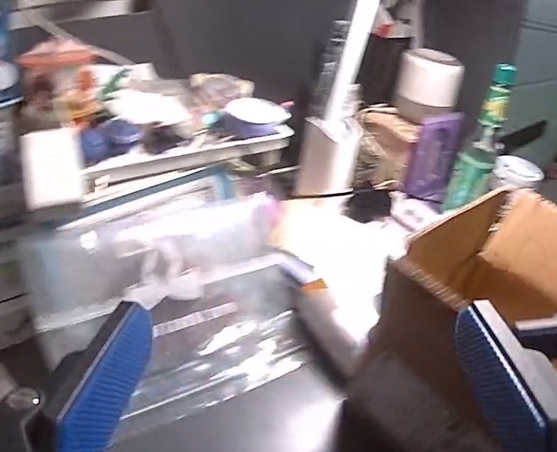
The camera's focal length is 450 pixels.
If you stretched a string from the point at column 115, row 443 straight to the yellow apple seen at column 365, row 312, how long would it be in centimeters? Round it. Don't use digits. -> no yellow apple visible
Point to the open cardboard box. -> column 534, row 266
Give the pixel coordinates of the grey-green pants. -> not in this picture
